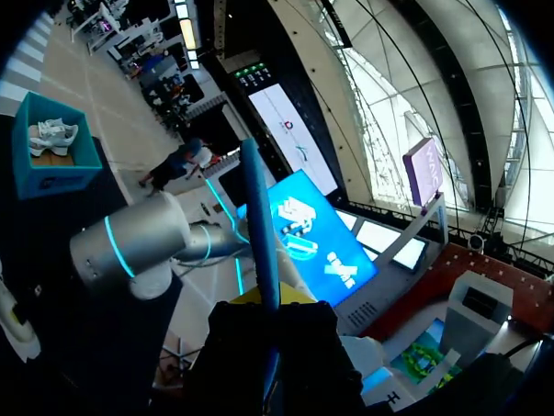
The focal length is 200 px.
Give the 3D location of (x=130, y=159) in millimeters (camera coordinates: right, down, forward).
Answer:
(-2419, -804, 2459)

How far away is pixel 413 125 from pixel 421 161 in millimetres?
3184

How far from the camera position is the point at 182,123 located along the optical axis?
5867 mm

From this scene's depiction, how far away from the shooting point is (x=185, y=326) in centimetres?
162.6

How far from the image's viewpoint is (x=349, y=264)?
1316 mm

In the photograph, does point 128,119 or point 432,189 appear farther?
point 128,119

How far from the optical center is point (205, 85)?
559.1 cm

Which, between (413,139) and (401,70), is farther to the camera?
(413,139)

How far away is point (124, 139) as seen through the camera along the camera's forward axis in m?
2.470

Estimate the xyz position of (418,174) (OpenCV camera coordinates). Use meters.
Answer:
(1.485, -0.358, 1.627)

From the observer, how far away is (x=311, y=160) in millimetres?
6490

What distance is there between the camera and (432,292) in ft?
5.350

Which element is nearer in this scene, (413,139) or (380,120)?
(413,139)

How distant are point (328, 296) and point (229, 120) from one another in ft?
21.099

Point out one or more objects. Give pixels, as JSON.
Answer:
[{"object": "bright blue foam insole", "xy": [258, 222]}]

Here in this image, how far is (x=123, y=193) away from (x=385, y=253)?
125.47 inches

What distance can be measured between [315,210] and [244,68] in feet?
21.465

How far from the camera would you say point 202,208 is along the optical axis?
17.195ft
